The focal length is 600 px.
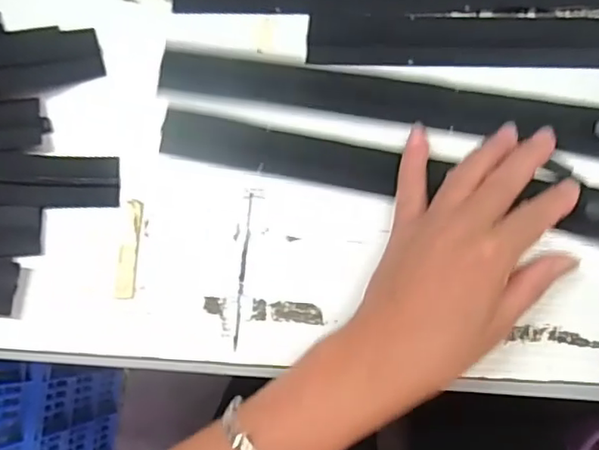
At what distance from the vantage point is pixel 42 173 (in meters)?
0.375

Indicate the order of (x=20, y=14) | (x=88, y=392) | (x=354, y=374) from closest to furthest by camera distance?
(x=354, y=374), (x=20, y=14), (x=88, y=392)

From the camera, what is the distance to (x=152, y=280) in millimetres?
364

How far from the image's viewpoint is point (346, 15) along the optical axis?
1.243 ft

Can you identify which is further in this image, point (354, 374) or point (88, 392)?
point (88, 392)

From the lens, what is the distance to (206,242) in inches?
14.35

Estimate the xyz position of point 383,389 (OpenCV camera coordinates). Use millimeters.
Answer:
(42, 81, 287)

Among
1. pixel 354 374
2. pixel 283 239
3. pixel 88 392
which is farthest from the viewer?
pixel 88 392

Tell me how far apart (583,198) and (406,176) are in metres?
0.103

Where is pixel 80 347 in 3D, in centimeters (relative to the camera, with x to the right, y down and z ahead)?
(-13.0, 7.5, 36.7)

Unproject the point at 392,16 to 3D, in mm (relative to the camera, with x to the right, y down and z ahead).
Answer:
(58, -125, 376)

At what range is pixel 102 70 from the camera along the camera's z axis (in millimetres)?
389

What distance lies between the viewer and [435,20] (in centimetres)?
37.1

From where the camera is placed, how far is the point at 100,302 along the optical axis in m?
0.364

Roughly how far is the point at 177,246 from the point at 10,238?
9.8 centimetres

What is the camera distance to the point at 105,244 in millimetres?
368

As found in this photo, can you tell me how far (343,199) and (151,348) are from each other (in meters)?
0.145

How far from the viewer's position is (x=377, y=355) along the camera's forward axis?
0.290m

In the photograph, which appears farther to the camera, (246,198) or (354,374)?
(246,198)

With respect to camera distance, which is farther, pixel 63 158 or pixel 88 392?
pixel 88 392

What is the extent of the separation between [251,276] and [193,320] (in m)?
0.043

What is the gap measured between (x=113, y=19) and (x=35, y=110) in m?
0.073
